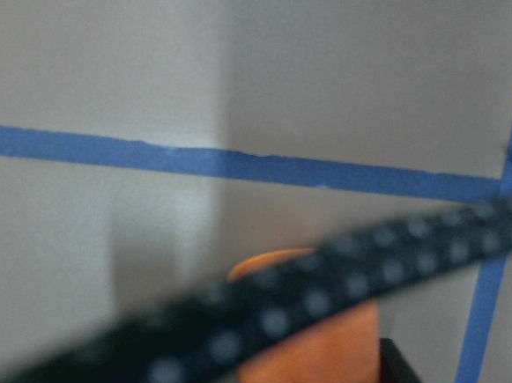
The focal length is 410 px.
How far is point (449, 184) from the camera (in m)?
0.154
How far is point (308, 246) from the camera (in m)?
0.155
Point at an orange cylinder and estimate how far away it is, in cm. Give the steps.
Location: (320, 376)
Opposite edges: (248, 361), (379, 361)
Span in the image = 379 - 248 = 131 px
Actual span ~ 4.5 cm
Depth = focal length * actual span / span in the image = 410 * 4.5 / 131 = 14.1 cm
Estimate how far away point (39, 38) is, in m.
0.137
